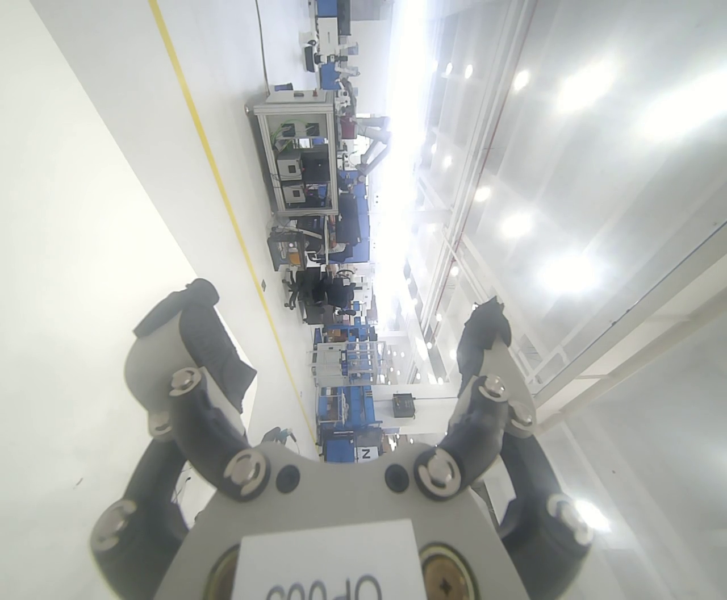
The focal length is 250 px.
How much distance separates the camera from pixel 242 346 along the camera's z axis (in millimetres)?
2376

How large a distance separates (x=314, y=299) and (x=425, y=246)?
4.865m

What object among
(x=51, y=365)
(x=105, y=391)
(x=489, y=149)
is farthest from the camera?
(x=489, y=149)

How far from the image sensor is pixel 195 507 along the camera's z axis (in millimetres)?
544

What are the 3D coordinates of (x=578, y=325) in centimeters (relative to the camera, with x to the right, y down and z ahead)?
(414.1, 49.0, 458.6)

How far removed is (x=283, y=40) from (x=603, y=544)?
9169mm

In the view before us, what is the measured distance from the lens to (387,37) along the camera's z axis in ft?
17.161

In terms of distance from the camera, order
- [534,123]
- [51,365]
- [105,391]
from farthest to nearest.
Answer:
[534,123], [105,391], [51,365]

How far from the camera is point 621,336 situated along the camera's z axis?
3771 mm

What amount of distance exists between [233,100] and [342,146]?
135.7cm

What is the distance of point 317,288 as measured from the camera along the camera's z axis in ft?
13.708

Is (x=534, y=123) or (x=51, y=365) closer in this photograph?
(x=51, y=365)

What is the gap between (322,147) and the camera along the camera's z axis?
3.314m

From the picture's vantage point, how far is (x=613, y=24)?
11.269 ft

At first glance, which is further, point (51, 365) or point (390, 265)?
point (390, 265)

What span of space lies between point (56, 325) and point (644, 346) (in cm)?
604.1

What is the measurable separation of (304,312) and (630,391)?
5.581 meters

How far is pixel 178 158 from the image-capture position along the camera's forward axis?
157.9cm

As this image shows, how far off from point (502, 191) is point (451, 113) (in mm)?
2385

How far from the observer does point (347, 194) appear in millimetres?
3567

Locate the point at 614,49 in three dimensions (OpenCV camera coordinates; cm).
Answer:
(363.9, -341.5, 348.0)

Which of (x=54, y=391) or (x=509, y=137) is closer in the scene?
(x=54, y=391)

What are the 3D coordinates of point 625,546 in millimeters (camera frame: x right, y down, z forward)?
(3913, 3531, 3594)
